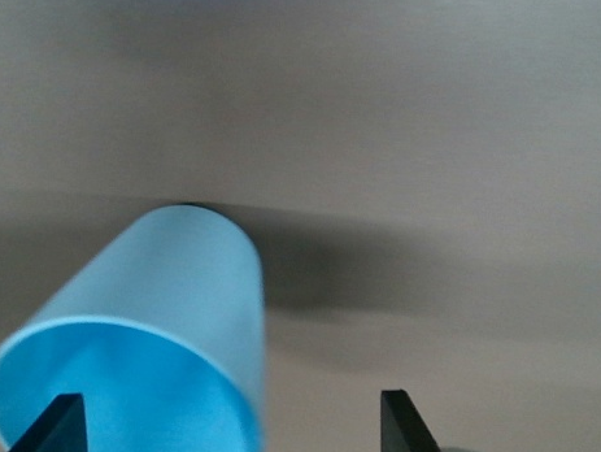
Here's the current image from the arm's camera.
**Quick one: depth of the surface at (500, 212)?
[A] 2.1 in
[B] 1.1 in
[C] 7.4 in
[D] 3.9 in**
[C] 7.4 in

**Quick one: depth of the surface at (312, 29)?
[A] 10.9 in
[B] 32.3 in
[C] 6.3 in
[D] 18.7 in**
[C] 6.3 in

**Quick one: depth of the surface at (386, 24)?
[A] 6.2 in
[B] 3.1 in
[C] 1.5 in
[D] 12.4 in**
[A] 6.2 in

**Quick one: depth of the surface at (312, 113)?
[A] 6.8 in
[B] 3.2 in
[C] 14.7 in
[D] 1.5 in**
[A] 6.8 in

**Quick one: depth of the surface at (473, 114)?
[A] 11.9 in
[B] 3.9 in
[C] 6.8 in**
[C] 6.8 in

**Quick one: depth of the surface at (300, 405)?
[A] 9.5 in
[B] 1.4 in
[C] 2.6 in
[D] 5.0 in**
[A] 9.5 in

